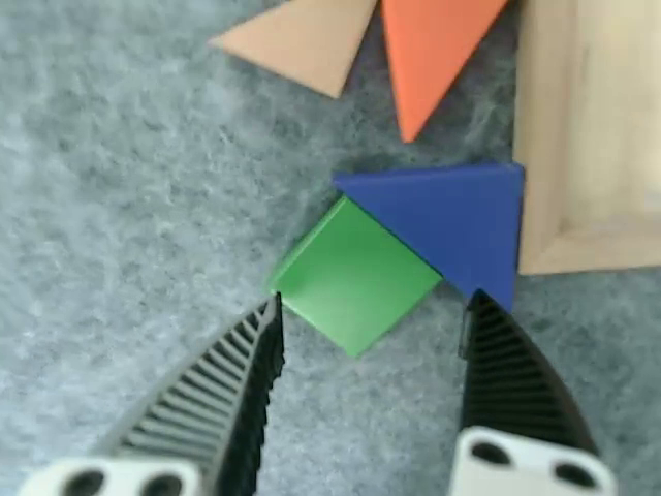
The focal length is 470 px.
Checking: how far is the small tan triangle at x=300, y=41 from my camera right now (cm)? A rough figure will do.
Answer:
11 cm
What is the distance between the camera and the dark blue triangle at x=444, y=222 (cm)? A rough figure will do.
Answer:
12 cm
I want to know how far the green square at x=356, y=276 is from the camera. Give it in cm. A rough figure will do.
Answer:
13 cm
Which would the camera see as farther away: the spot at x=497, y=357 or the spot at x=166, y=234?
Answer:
the spot at x=166, y=234
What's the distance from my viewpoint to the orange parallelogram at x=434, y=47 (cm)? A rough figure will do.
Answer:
11 cm
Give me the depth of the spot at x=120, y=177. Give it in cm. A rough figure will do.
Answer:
13 cm
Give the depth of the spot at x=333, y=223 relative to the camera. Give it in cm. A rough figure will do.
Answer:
12 cm
